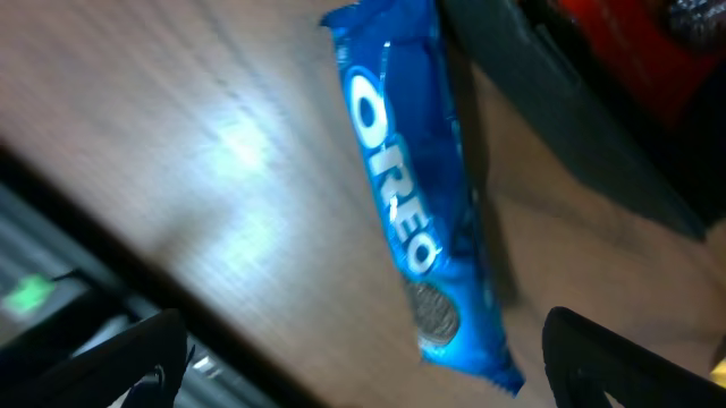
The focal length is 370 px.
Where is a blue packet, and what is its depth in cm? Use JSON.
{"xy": [387, 35], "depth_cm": 13.7}
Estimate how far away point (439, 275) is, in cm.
15.9
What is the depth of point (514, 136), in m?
0.179
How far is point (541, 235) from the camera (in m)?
0.192
